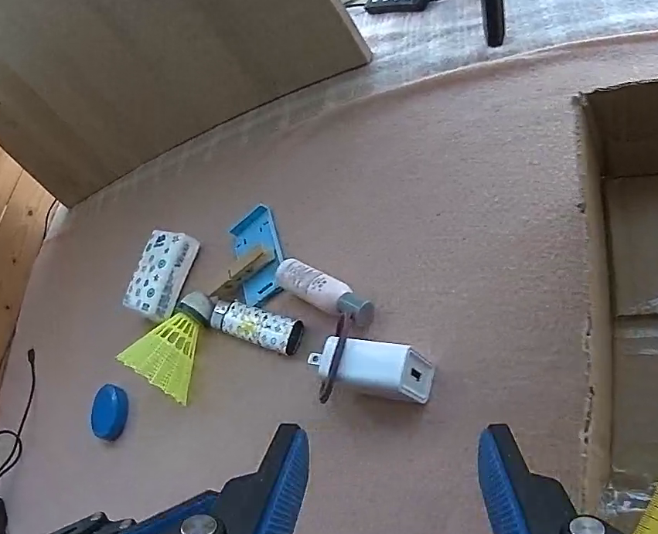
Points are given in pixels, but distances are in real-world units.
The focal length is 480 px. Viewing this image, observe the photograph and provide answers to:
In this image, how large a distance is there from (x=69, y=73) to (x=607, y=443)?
58.7cm

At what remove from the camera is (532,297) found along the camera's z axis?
221 millimetres

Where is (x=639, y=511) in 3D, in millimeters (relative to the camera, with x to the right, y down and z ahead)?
(125, 99, 145)

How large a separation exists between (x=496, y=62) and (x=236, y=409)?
297mm

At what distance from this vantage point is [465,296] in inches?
9.58

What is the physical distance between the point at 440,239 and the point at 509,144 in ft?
0.24

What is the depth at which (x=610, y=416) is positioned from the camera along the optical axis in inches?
6.55

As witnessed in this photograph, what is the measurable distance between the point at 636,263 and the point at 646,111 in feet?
0.24

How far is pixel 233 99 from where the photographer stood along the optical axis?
453 mm

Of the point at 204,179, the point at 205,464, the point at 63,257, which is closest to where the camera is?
the point at 205,464

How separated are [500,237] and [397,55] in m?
0.21

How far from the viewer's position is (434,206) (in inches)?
11.03

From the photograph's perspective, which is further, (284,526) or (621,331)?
(621,331)

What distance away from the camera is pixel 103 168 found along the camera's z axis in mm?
584

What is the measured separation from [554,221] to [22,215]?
0.79m

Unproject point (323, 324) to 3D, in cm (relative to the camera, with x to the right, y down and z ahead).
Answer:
(-0.3, 3.5, 28.9)

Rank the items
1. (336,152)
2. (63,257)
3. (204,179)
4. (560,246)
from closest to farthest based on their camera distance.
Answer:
(560,246)
(336,152)
(204,179)
(63,257)

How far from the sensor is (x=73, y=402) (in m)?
0.44

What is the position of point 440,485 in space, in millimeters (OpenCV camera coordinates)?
(52, 104, 206)

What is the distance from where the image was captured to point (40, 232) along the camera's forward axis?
0.71 meters

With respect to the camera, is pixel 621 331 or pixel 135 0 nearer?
pixel 621 331

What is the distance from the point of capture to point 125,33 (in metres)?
0.40

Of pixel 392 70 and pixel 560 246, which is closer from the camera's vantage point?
pixel 560 246
